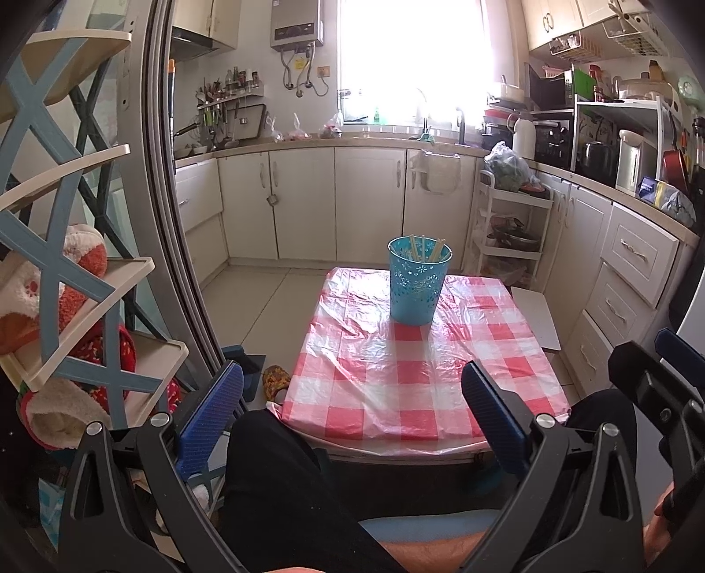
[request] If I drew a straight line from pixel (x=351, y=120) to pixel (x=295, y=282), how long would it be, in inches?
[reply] 47.4 in
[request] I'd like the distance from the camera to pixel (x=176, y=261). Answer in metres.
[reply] 0.427 m
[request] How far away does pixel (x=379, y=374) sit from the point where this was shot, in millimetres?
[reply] 454 mm
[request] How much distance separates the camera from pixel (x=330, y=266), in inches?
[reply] 64.9 in
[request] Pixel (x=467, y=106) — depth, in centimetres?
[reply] 149.6 cm
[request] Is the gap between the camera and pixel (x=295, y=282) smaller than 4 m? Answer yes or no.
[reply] yes
